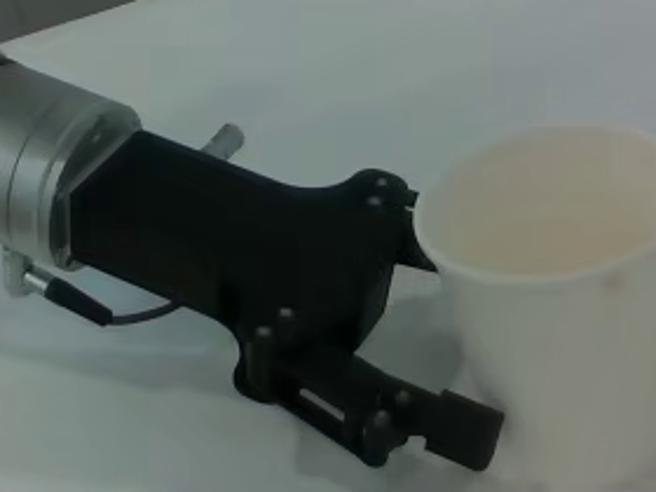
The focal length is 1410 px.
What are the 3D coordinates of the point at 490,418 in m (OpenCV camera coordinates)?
(0.045, 0.048, 0.394)

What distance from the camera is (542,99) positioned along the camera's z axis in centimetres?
59.3

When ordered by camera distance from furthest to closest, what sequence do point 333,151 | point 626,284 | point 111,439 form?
point 333,151, point 111,439, point 626,284

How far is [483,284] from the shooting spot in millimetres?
379

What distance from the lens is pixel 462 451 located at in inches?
15.56

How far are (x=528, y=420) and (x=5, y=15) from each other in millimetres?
1562

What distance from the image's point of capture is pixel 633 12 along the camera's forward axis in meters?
0.639

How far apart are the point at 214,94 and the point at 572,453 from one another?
30.3 centimetres

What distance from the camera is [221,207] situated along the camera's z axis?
0.404 metres

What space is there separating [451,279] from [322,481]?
0.279 feet

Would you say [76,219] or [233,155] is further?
[233,155]

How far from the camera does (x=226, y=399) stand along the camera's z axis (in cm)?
47.4

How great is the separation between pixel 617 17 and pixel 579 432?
0.285 meters

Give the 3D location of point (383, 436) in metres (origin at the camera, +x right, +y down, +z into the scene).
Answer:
(0.015, 0.052, 0.386)

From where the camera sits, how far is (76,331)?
0.522m

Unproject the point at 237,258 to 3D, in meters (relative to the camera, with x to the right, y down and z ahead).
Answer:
(-0.025, 0.004, 0.399)

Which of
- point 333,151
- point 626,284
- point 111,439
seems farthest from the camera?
point 333,151

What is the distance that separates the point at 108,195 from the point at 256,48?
0.955 ft

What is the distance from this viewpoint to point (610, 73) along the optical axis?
599 millimetres

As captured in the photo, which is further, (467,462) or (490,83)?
(490,83)

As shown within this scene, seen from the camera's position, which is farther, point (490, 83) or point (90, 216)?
point (490, 83)

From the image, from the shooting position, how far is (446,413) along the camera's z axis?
393 mm
